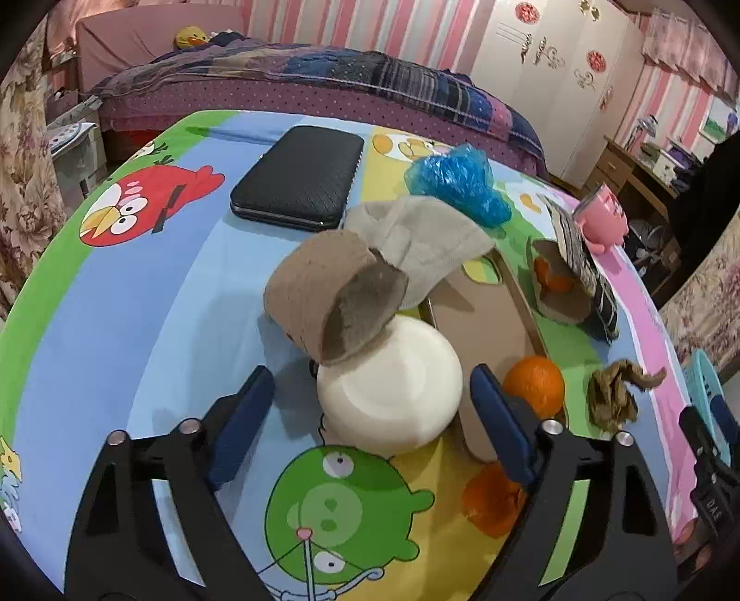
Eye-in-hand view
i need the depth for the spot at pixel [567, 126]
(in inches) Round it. about 69 in
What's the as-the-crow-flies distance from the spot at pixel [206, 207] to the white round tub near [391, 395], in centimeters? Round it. about 18 cm
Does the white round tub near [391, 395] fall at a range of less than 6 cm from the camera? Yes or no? no
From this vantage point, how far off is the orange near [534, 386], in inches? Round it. about 4 in
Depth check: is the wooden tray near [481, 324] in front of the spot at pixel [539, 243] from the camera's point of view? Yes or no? yes
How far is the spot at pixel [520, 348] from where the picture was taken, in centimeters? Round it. about 15 cm
